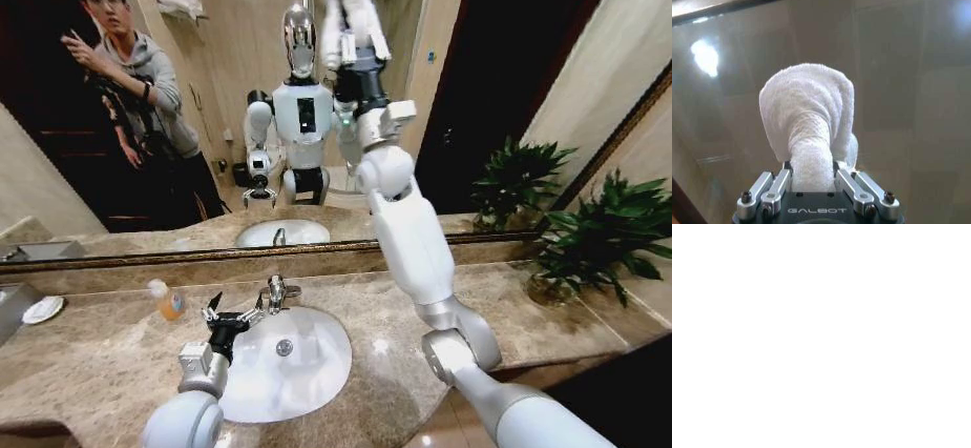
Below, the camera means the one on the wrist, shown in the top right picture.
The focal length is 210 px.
1. Quick check: how far is the point at (689,101) from the point at (769,19) in centimetres?
72.2 centimetres.
2. How far is the point at (718,81) from me, looking through this camera in centimetres?
118.5 centimetres.
3. Looking at this photo, what's the depth of the point at (769,19) in centimetres?
98.3 centimetres.
4. Please report the distance between the lens and the point at (761,164). In centimetres, please.
155.6 centimetres.
5. Report the depth difference of the point at (680,116) with respect to the point at (679,34). In centimetres, please.
30.1 centimetres.
6. Estimate the distance from the camera to the point at (866,91). In centimetres, please.
117.5 centimetres.
7. what depth is the point at (689,101) at
In centimetres, please.
127.6 centimetres.
8. Work out how far the point at (679,34) is from the point at (761,164). In centimetres, please.
84.4 centimetres.
